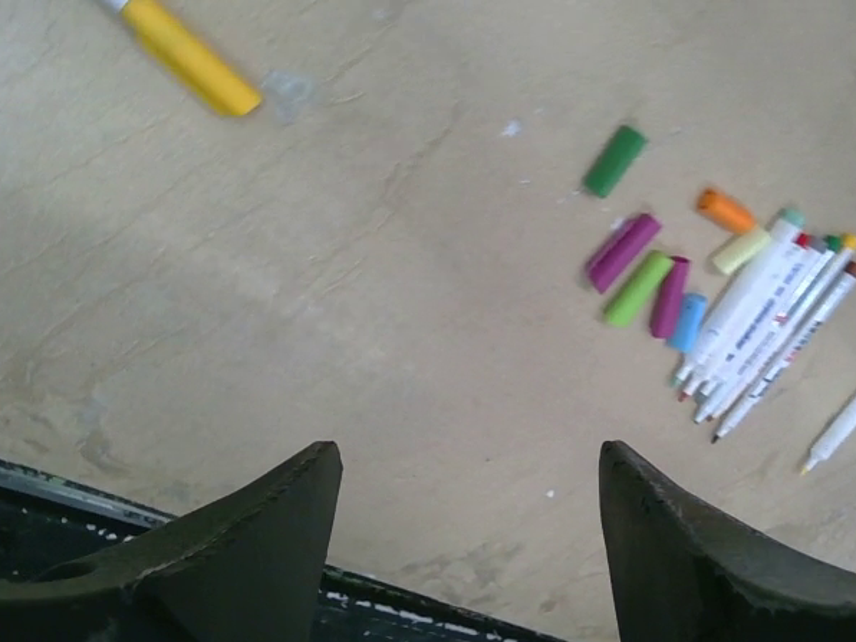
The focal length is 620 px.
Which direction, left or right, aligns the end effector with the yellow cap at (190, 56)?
left

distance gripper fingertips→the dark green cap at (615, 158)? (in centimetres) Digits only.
16.4

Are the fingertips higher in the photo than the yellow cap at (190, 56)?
no

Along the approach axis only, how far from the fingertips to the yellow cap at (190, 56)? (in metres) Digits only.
0.110

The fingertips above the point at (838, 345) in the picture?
no

